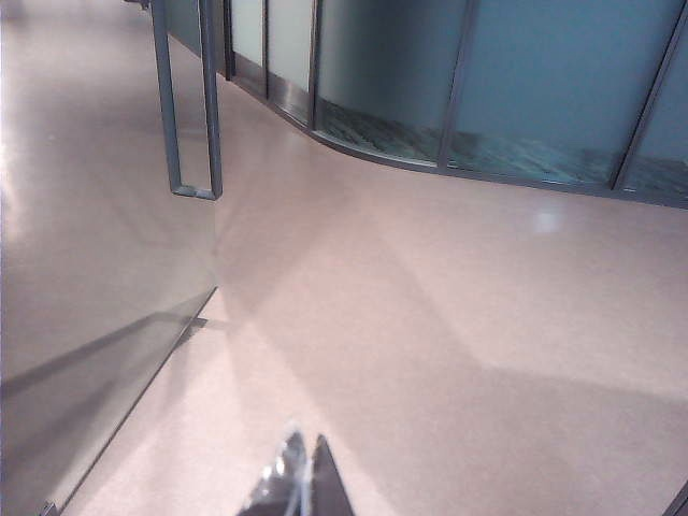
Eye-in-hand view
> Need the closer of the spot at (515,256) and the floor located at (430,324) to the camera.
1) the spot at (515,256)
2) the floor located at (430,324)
2
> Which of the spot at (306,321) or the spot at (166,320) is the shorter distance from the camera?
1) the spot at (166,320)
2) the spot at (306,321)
1
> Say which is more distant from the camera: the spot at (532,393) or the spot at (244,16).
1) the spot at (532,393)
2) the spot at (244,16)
2
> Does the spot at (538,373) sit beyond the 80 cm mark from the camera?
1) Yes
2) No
1
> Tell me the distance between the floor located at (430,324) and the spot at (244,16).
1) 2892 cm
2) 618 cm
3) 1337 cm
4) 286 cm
4
